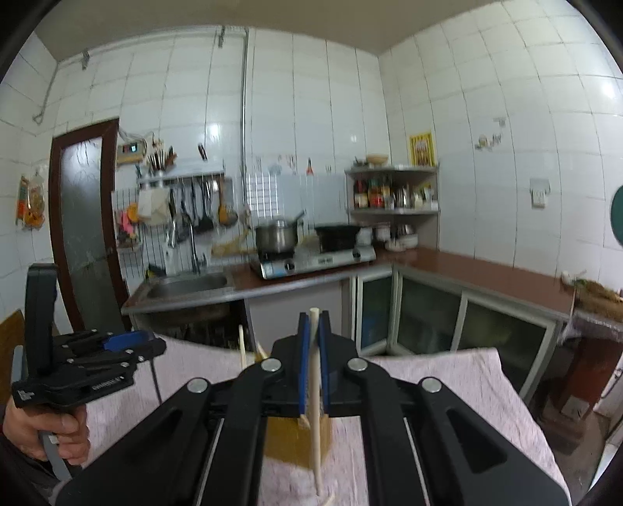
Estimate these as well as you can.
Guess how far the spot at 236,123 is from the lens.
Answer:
1.45 metres
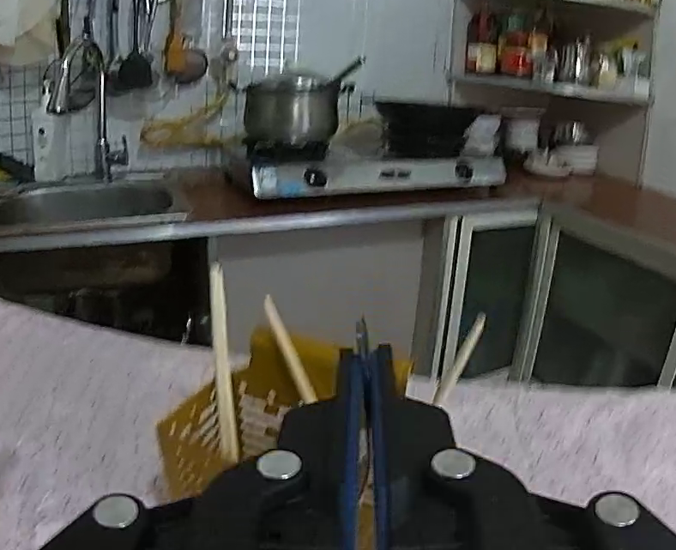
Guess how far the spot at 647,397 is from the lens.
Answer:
0.53 metres
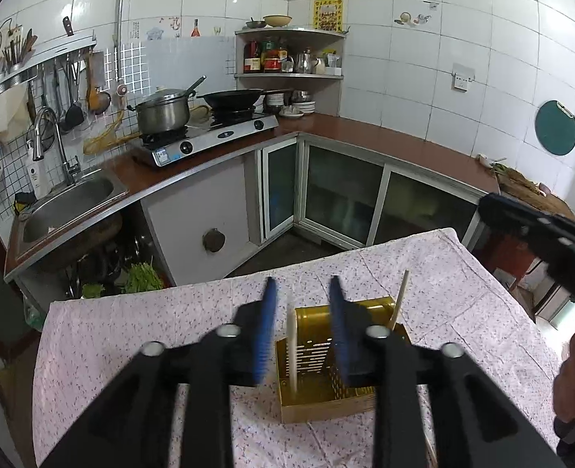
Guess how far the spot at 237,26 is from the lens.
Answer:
1.24 metres
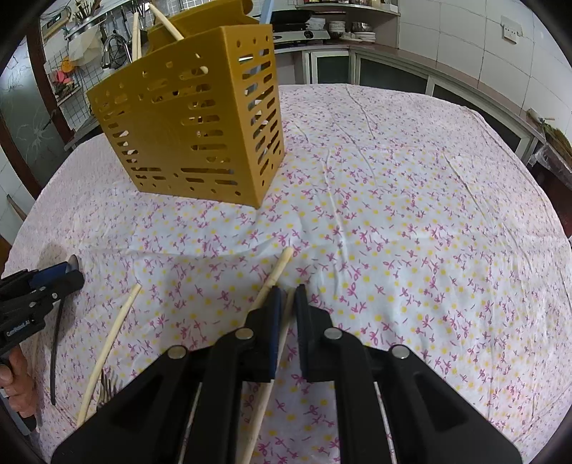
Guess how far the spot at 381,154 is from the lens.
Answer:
0.20 metres
